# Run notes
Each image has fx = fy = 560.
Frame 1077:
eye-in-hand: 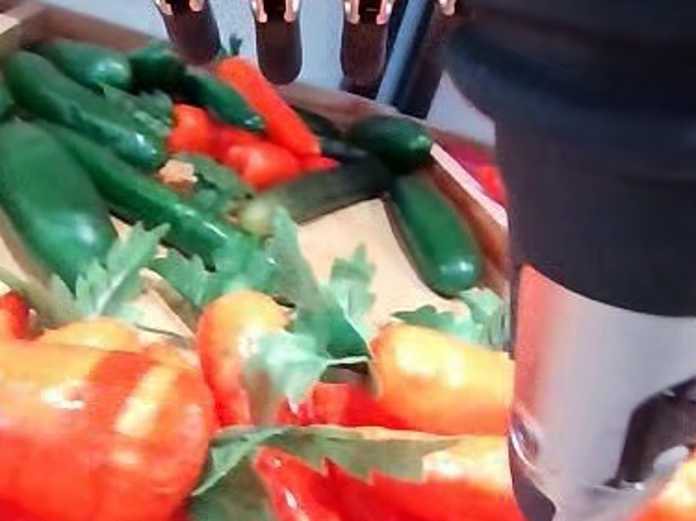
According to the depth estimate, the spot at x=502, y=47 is 2.5 in from the camera.
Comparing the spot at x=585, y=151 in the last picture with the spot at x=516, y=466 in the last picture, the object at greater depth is the spot at x=516, y=466 in the last picture.
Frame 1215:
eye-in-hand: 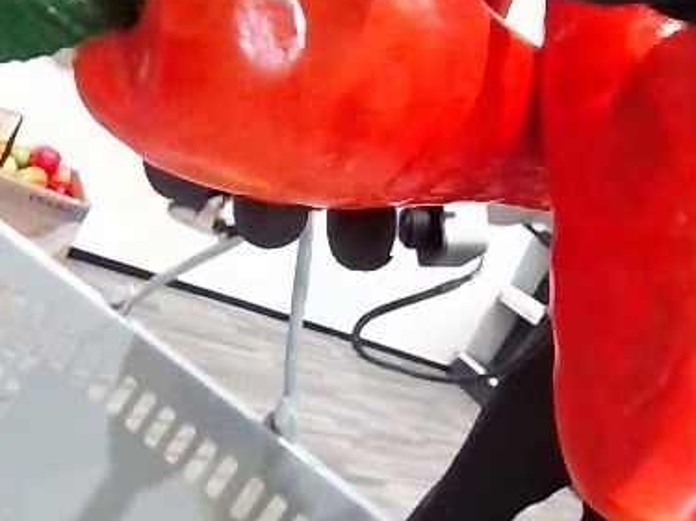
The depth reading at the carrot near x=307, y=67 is 2.5 in.
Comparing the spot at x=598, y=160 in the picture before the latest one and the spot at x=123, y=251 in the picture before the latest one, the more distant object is the spot at x=123, y=251 in the picture before the latest one.
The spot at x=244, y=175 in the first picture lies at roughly 17.6 in from the camera.
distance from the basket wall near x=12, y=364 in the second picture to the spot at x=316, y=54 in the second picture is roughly 11.9 in
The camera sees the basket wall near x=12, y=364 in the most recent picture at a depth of 11.8 in.
